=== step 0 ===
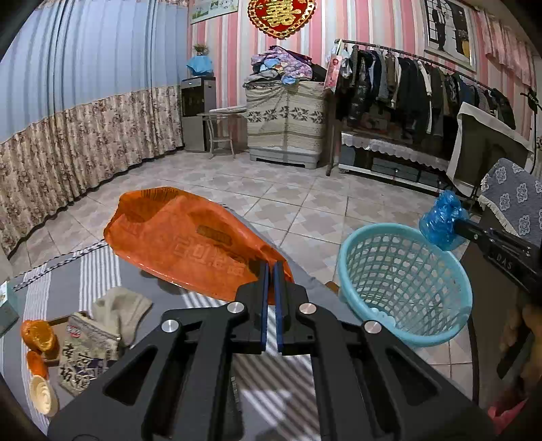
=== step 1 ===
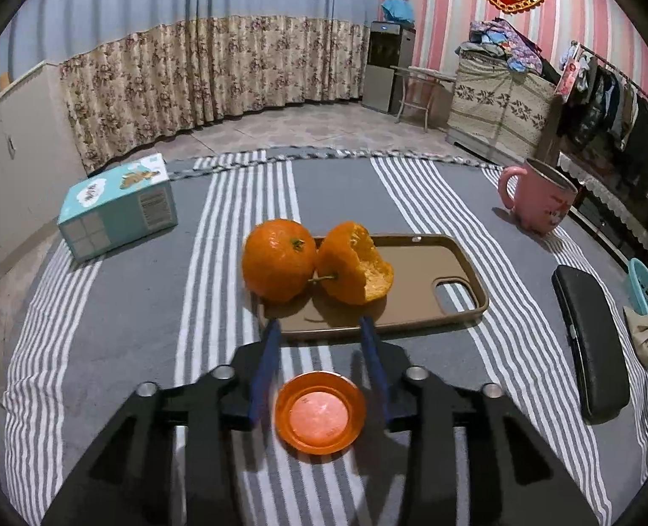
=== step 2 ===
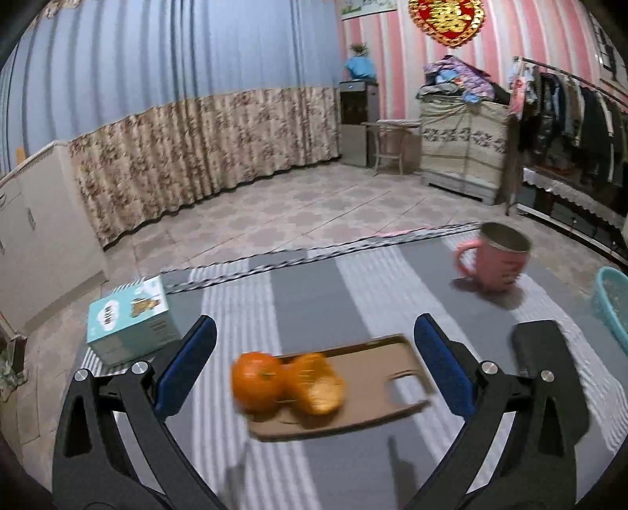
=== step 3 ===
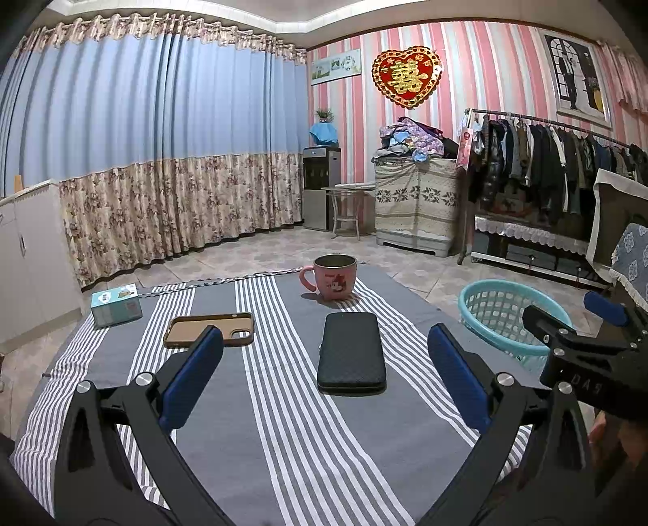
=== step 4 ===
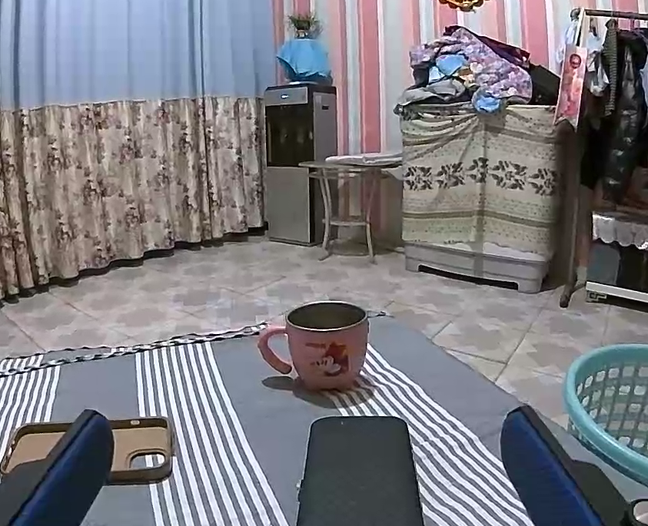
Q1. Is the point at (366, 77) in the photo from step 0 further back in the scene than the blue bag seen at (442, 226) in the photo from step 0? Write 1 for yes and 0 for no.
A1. 1

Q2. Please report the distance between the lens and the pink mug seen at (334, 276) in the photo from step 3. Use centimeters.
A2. about 43.1 centimetres

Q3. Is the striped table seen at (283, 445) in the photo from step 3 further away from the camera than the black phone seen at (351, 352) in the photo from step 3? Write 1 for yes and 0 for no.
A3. 0

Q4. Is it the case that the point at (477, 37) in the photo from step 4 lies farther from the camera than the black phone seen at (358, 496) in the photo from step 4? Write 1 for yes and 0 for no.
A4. 1

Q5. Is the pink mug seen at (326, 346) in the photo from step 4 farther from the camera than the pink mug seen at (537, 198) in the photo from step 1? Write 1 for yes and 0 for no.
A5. 1

